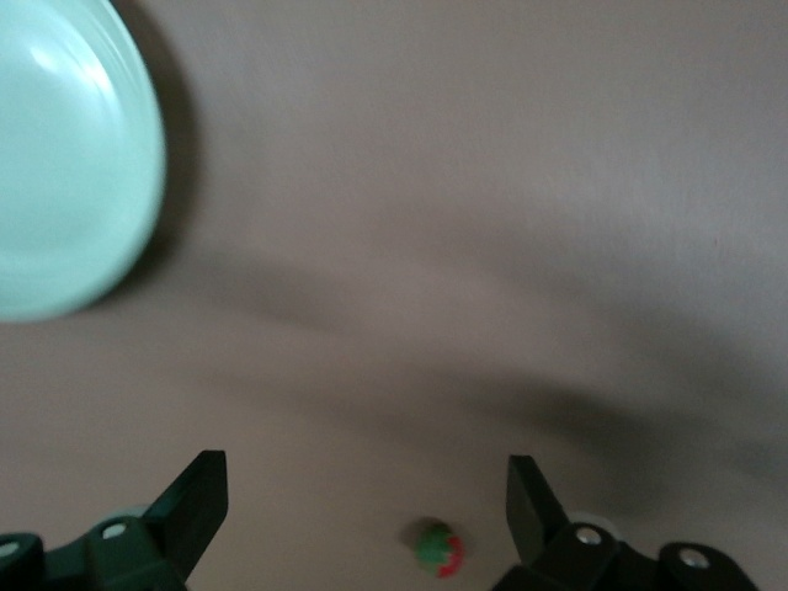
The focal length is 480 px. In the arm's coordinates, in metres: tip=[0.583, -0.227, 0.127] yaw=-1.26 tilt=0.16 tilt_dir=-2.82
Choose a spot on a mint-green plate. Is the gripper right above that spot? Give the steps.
Mint-green plate: at (80, 120)
Spot straight below the gripper: (380, 349)
Error right in the image ~ -0.154 m
Error up in the image ~ 0.135 m
Image right, in the arm's axes = (cos(yaw), sin(yaw)) = (cos(-1.26), sin(-1.26)) = (0.306, -0.952)
Image up, in the arm's axes = (-sin(yaw), cos(yaw)) = (0.952, 0.306)
Move = error right * image right + error up * image up = -0.154 * (0.306, -0.952) + 0.135 * (0.952, 0.306) = (0.081, 0.188) m
Goal = tip + move = (0.583, -0.227) + (0.081, 0.188) = (0.664, -0.039) m
Length of the move = sqrt(0.081**2 + 0.188**2) = 0.205 m
Lined up (within 0.02 m)? 0.205 >= 0.02, so no
